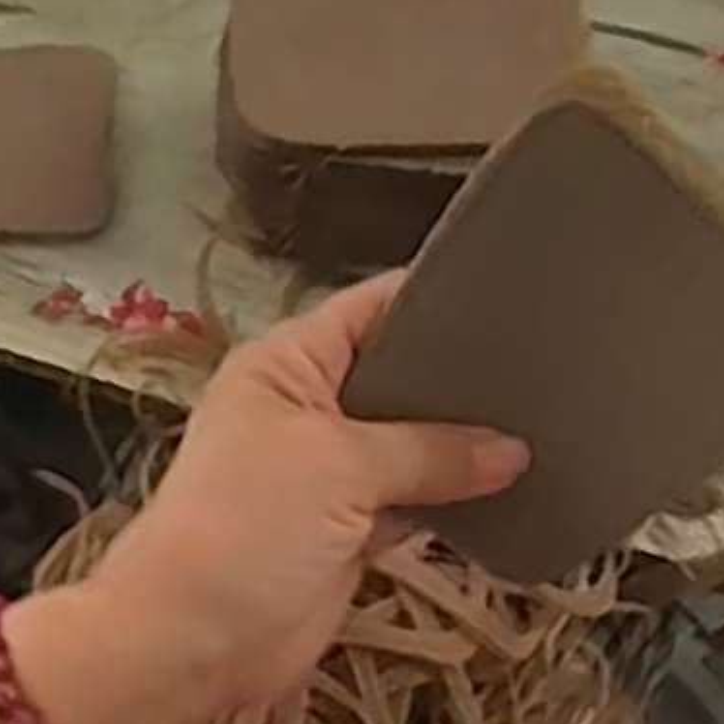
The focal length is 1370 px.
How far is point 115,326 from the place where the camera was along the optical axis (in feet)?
1.634

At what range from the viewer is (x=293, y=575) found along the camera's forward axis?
12.54 inches

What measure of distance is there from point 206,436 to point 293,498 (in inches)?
1.27

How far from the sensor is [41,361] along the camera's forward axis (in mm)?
487

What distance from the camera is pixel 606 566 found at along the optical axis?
468 millimetres

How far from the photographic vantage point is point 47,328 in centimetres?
49.5

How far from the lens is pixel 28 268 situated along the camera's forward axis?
1.658 feet

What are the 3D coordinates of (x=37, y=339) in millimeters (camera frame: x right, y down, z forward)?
(-118, -8, 491)

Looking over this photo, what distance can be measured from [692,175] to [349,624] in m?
0.184

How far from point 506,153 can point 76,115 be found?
0.251m

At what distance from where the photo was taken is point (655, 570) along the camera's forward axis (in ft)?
1.569

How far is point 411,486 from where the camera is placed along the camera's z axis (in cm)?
34.2

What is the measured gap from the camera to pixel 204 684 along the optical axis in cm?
32.7

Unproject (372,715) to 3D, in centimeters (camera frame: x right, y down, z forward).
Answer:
(0.3, 10.7, 41.5)

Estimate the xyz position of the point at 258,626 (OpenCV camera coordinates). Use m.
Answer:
(-0.025, 0.062, 0.321)

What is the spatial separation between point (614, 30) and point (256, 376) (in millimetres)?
305
